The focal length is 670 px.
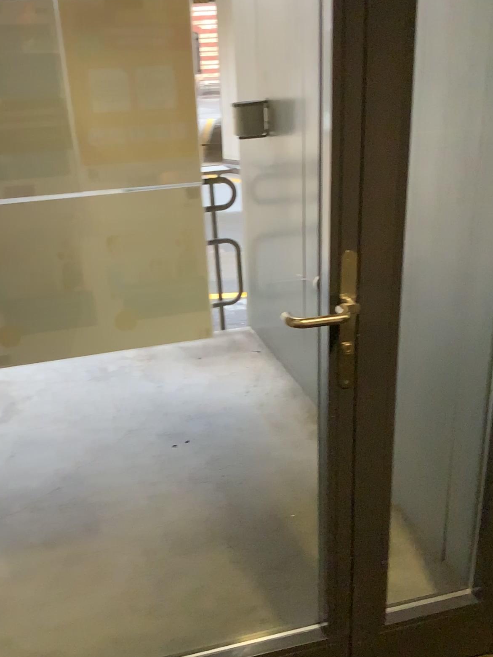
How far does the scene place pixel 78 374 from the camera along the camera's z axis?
3.45 meters

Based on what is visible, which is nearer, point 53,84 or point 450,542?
point 53,84

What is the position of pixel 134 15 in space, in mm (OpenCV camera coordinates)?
(-179, -502, 1084)

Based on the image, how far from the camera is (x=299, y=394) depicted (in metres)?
3.17

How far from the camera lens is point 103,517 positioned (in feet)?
7.88

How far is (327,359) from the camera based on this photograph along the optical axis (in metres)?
1.35

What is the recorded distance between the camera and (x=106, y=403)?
3170mm

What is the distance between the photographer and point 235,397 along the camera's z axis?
3202 millimetres

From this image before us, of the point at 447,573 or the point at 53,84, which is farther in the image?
the point at 447,573

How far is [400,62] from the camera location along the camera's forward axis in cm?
116

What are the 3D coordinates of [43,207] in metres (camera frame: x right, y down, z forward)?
(-0.35, -0.21, 1.16)

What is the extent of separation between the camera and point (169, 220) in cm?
123

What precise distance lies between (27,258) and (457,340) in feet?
3.88

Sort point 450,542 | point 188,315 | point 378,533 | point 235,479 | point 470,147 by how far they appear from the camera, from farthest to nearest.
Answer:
point 235,479, point 450,542, point 470,147, point 378,533, point 188,315

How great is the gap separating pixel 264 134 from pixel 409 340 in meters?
1.38

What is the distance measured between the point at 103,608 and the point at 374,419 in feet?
3.67

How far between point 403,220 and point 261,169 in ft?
4.11

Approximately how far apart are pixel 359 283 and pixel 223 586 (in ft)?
3.97

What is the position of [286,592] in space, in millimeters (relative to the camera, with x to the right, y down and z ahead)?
(123, 807, 2028)

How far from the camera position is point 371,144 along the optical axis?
47.3 inches

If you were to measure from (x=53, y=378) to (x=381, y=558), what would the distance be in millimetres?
2261

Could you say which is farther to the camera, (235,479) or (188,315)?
(235,479)

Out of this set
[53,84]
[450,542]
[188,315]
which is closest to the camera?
[53,84]
